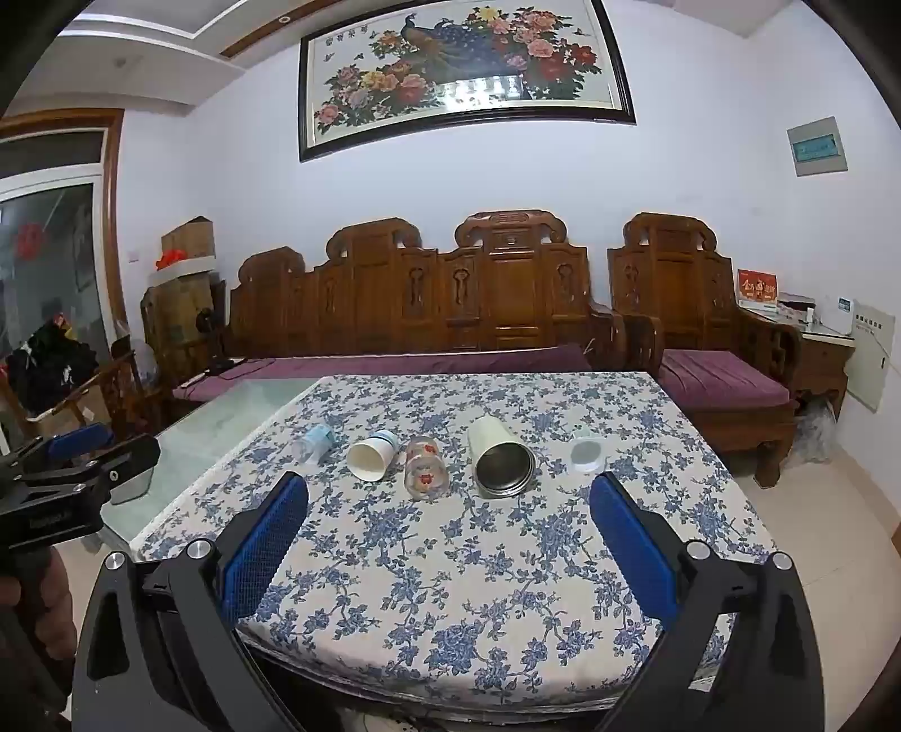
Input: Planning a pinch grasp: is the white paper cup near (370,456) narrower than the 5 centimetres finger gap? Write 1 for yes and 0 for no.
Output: 0
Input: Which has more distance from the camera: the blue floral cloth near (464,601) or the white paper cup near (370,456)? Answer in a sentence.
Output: Of the white paper cup near (370,456) and the blue floral cloth near (464,601), the camera is farther from the white paper cup.
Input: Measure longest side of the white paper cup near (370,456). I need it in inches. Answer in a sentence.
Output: Lengthwise, the white paper cup near (370,456) comes in at around 3.8 inches.
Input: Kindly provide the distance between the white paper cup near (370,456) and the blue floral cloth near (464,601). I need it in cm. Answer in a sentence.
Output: The 3D distance between the white paper cup near (370,456) and the blue floral cloth near (464,601) comes to 28.7 centimetres.
